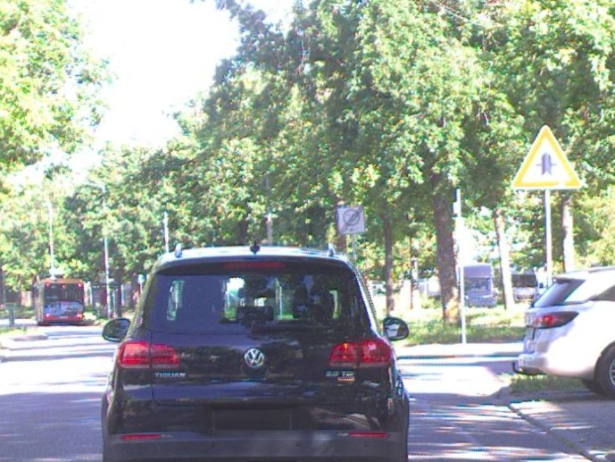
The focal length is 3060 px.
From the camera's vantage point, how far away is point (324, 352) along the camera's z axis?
17.3 m

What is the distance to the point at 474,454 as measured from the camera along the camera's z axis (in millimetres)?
24906

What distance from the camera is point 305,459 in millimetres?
17214

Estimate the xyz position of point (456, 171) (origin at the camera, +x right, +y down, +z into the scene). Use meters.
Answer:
(3.21, -1.27, 65.75)

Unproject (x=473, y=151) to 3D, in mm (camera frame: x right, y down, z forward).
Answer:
(3433, -1625, 63287)

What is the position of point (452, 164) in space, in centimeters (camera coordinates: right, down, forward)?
(312, -140, 6534)

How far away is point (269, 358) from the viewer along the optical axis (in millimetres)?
17309

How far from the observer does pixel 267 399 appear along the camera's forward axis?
1715cm

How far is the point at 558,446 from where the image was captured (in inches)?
1020

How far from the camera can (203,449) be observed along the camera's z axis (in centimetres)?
1733

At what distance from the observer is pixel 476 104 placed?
61.7 meters

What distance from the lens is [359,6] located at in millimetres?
63411
